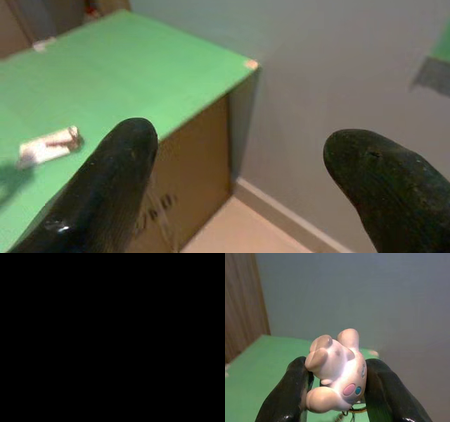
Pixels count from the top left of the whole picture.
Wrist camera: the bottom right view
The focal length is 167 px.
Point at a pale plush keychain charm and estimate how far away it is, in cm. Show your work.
Position in the image: (336, 372)
Edges: (335, 339), (337, 410)
Span in the image = sqrt((337 - 335)^2 + (410 - 339)^2) = 71 px
Physical span: about 3.3 cm
Depth = focal length * physical span / span in the image = 167 * 3.3 / 71 = 7.8 cm
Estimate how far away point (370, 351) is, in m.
0.57
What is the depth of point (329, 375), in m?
0.08
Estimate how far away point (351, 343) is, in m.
0.09
